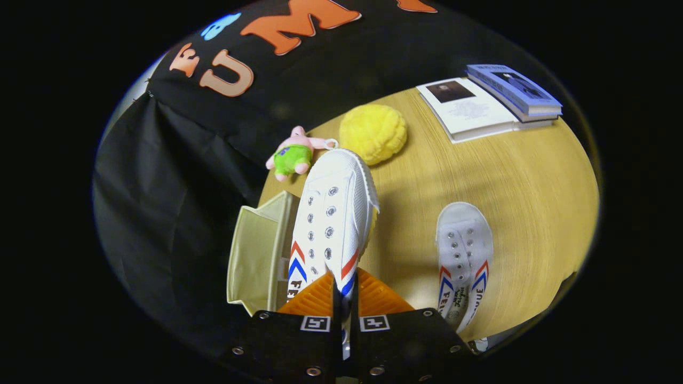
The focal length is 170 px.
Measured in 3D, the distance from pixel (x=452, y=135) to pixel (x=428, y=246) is 25.4 cm.
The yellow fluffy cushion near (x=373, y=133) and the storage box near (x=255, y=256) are 42.2 cm apart.
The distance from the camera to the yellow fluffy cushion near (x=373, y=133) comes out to 31.9 cm.
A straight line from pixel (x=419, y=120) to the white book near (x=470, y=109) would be 14.5 cm long.
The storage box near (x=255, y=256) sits 37.1 cm from the camera.
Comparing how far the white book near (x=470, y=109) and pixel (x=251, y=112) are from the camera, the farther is pixel (x=251, y=112).
